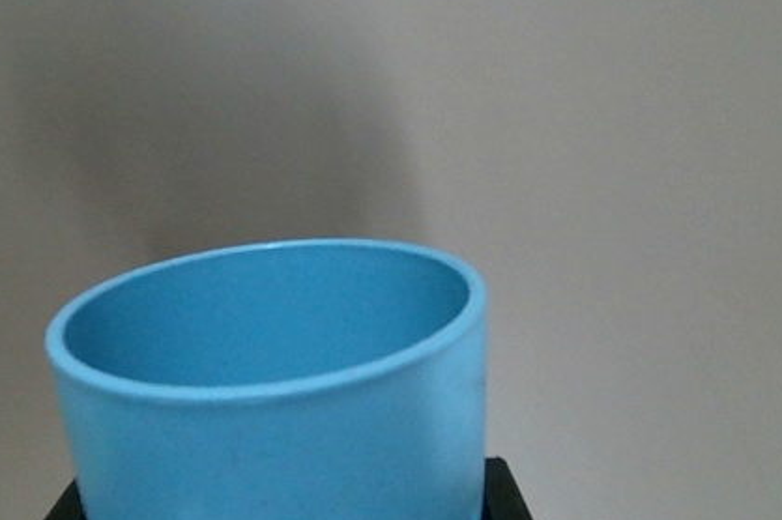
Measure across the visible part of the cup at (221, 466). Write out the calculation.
Real span ~ 7.2 cm
Endpoints: (75, 466), (481, 466)
Apparent span = 481 - 75 = 406 px
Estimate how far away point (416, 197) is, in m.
0.27
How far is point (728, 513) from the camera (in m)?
0.26
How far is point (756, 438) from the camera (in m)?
0.26
